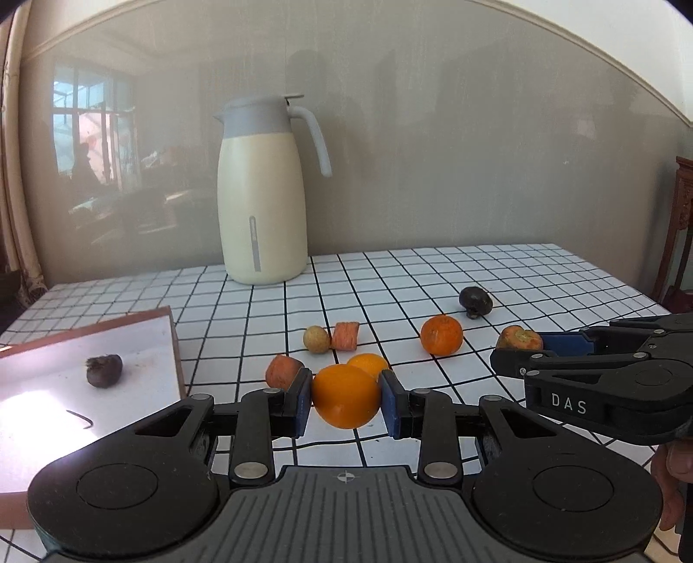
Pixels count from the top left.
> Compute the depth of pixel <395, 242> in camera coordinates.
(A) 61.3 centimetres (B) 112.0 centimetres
(A)
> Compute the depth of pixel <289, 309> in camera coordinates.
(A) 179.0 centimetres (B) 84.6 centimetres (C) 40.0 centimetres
(C)
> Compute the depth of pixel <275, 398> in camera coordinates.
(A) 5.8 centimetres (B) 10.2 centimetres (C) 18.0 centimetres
(B)
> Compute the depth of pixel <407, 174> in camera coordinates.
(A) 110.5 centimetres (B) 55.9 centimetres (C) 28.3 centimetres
(B)
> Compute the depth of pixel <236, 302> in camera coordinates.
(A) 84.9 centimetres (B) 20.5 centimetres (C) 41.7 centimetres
(C)
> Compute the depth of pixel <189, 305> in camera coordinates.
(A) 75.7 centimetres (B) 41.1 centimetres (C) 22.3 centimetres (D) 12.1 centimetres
(B)
